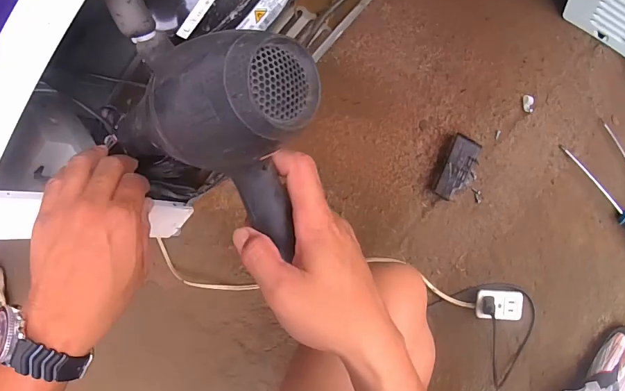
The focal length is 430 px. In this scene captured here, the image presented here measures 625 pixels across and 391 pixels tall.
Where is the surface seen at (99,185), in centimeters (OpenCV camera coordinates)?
(-14.8, -1.0, 27.5)

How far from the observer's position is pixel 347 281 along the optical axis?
0.862 feet

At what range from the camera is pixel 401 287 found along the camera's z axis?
1.669 ft

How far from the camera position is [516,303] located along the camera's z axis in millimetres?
613

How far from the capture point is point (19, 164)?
33.8 cm

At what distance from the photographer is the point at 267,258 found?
10.66 inches

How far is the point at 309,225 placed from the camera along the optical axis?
0.894 ft

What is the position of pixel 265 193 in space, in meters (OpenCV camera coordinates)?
(-0.031, -0.001, 0.282)

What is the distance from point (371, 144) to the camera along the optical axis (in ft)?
2.334

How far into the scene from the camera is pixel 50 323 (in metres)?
0.226

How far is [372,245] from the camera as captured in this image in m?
0.696

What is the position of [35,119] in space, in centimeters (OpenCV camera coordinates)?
(-25.3, -8.4, 34.1)
